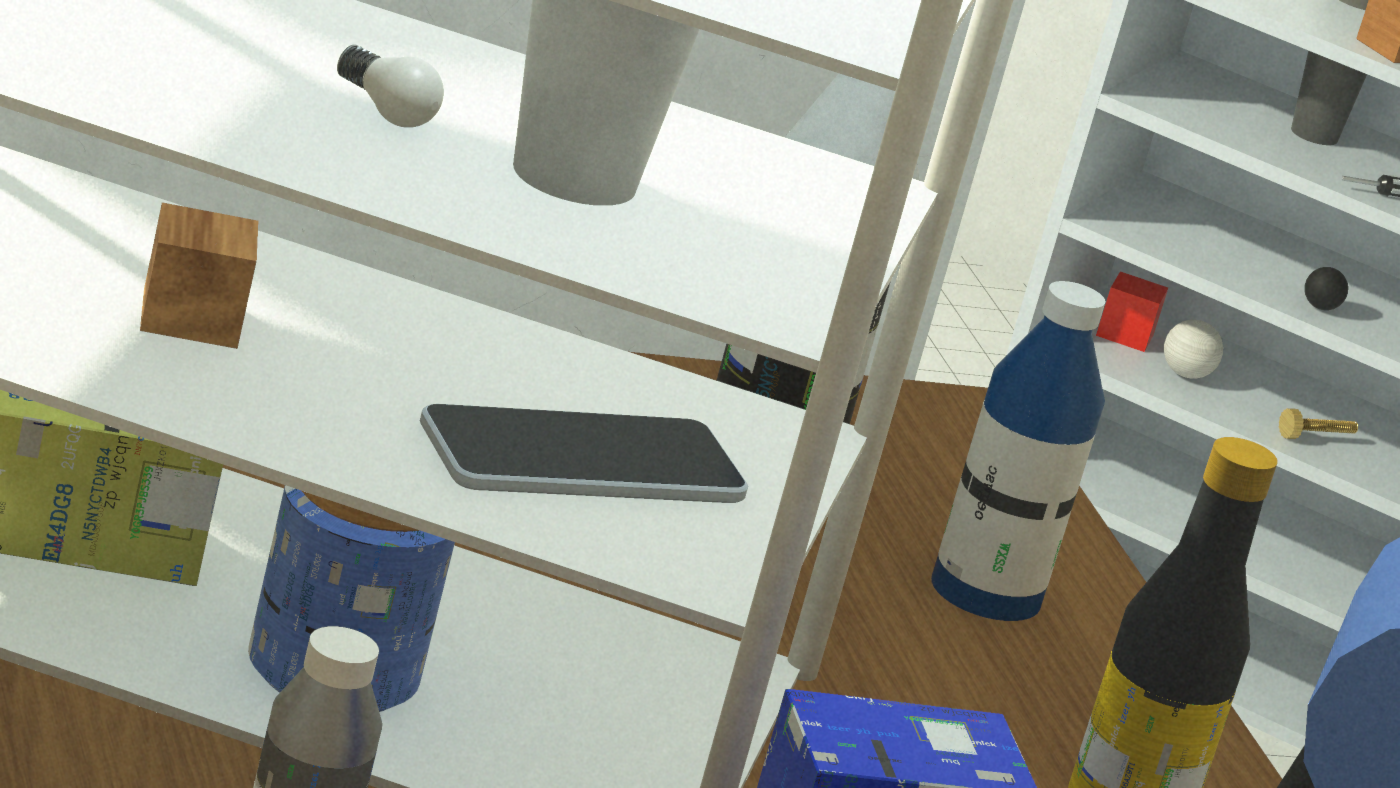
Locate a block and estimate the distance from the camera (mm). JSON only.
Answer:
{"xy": [199, 275], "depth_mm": 2017}

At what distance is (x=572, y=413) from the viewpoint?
6.696 feet

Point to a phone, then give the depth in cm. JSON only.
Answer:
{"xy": [582, 454], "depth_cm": 200.4}

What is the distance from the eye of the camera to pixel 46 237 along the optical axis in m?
2.095

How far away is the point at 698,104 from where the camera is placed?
259.7cm

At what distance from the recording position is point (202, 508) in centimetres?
207.9

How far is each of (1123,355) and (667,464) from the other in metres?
2.234

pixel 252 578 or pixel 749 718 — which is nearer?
pixel 749 718

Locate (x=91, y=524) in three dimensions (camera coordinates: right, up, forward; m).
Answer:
(-0.290, -0.062, 2.077)

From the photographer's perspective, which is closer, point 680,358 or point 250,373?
point 250,373

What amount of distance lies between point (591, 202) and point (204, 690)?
294 millimetres

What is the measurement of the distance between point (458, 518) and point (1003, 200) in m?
3.140

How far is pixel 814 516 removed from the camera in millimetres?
1879

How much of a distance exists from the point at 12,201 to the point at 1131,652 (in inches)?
23.11

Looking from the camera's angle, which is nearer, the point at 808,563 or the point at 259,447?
the point at 259,447

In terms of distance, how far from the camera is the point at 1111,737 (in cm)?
201.5

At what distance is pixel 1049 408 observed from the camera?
223.2 centimetres

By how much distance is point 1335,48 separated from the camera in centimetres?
395.5

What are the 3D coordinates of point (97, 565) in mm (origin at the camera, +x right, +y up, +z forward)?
(-289, -82, 2087)
